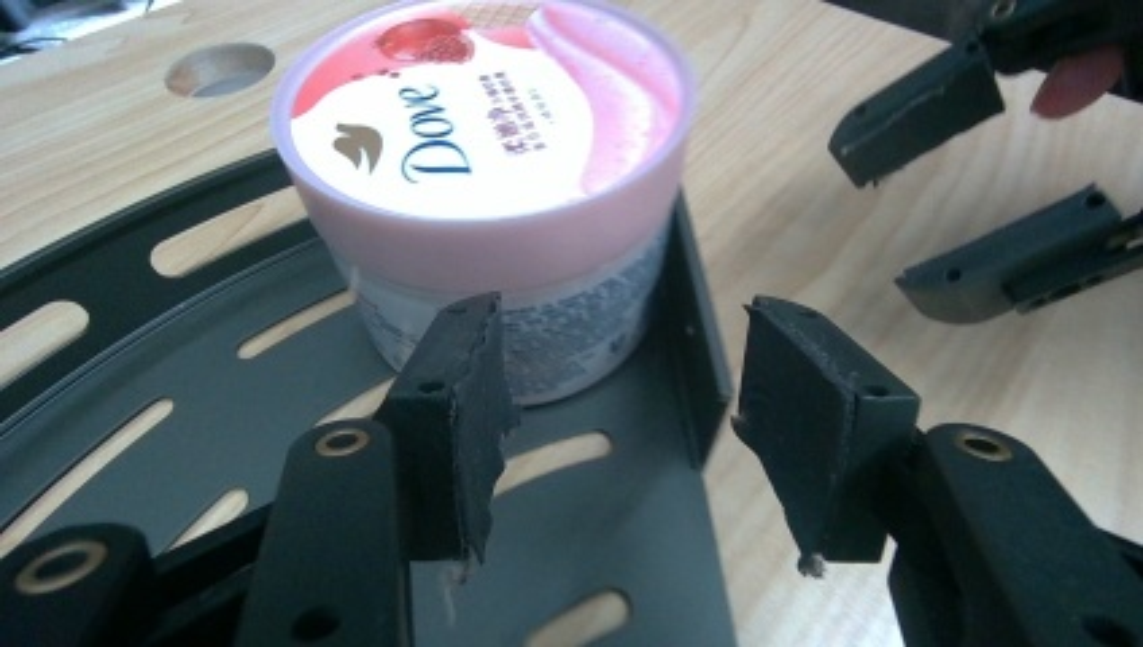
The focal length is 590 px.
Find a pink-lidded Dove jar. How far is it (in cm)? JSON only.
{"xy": [481, 119], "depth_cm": 12.6}
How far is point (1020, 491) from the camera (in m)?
0.061
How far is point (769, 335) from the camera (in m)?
0.093
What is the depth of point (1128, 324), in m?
0.183
